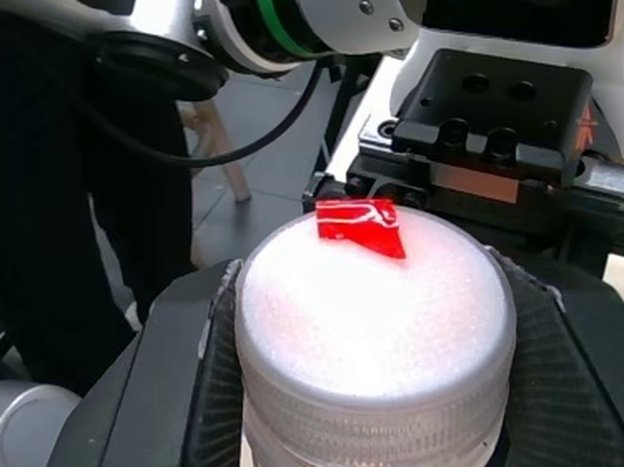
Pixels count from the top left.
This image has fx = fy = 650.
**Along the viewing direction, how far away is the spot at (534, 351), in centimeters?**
8.0 centimeters, roughly.

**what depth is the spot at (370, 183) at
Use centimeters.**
About 14.1 centimeters.

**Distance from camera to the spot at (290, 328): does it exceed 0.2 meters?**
No

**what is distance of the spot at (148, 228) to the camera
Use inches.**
39.1 inches, roughly.

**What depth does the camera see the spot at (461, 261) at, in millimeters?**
91 millimeters or so.

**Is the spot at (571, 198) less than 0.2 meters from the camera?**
Yes

